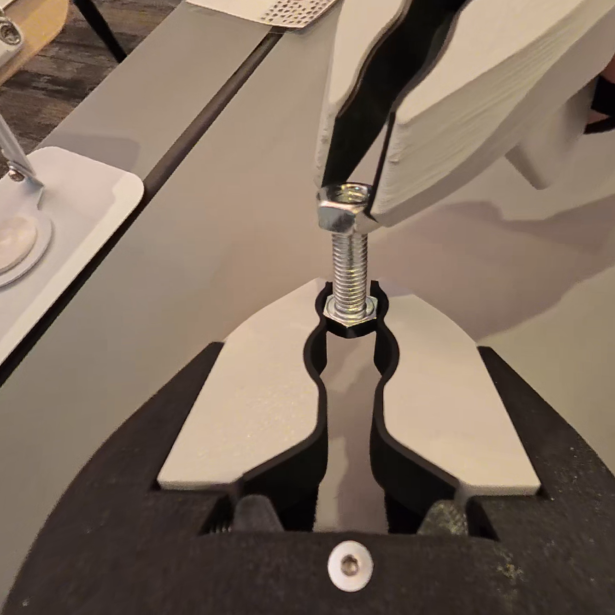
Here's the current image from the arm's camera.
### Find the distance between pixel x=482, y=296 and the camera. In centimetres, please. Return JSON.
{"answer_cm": 24.1}

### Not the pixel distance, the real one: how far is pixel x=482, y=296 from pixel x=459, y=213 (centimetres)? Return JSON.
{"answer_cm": 7.2}

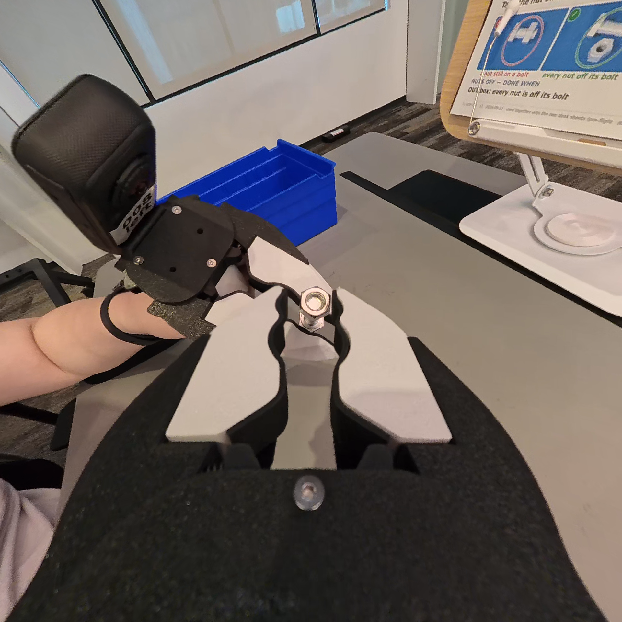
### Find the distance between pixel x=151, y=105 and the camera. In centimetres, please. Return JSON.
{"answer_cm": 207.8}

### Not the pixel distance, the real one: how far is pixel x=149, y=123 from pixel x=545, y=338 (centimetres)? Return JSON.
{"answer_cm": 34.9}

